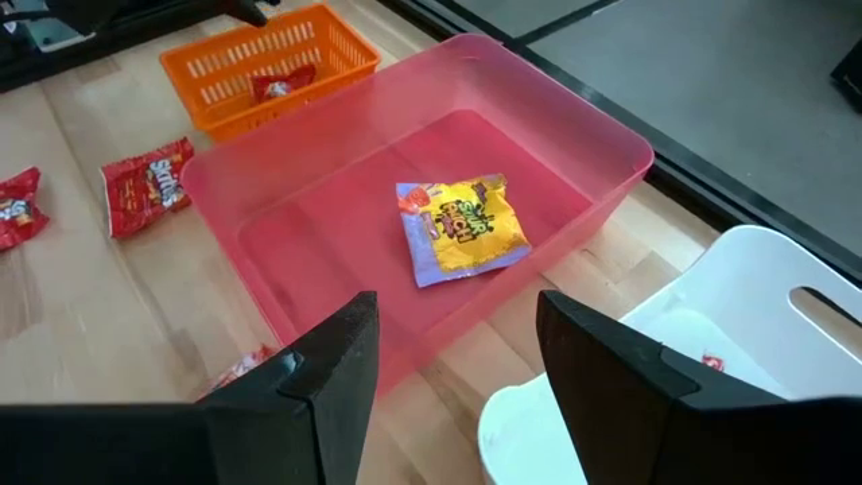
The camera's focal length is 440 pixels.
(1) Exercise: find the lateral displacement from the fingertips to the white basket at (x=754, y=336). Answer in mm. Roughly is fine.
Solution: 182mm to the right
(2) From the fingertips, how far forward (along the gripper axis) is the white basket at (x=754, y=336)? Answer in mm. Roughly is fine.
Solution: 125mm
